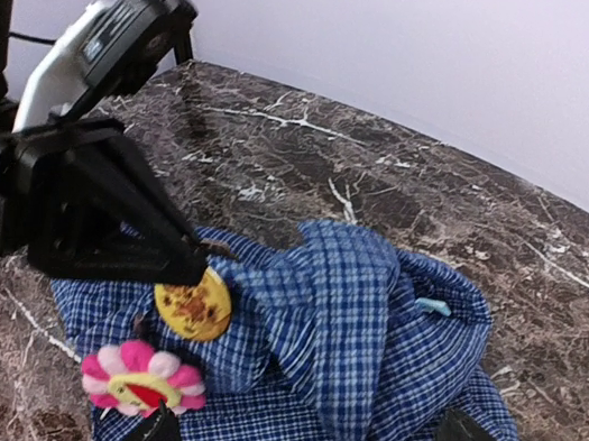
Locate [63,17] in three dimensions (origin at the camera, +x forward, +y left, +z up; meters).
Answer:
(0.510, 0.393, 0.346)

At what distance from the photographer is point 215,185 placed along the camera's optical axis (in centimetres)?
44.9

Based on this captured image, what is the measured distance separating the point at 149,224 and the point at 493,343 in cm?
29.2

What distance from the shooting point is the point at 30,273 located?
0.362m

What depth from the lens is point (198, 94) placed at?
0.620 metres

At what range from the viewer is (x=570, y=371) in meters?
0.265

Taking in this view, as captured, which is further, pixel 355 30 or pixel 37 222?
pixel 355 30

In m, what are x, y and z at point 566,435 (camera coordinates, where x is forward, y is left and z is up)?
(0.225, -0.223, -0.176)

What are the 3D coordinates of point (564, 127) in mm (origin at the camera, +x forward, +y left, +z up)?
(379, -327, 118)

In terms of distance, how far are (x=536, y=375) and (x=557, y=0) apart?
38.8 cm

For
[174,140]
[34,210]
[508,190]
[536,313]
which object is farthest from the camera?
[174,140]

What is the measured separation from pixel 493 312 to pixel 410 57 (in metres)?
0.345

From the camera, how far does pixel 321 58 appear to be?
56.8 cm

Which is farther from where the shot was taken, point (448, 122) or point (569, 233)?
point (448, 122)

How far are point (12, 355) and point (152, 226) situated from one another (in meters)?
0.283

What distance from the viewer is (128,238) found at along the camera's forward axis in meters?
0.164

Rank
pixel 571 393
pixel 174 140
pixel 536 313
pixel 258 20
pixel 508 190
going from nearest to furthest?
pixel 571 393 < pixel 536 313 < pixel 508 190 < pixel 174 140 < pixel 258 20

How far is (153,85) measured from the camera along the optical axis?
0.664 meters

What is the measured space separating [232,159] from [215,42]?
348 mm

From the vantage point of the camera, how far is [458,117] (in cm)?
47.5

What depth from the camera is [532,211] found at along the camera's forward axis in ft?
1.335

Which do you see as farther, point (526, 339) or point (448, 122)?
point (448, 122)

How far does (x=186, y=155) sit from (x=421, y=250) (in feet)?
1.054
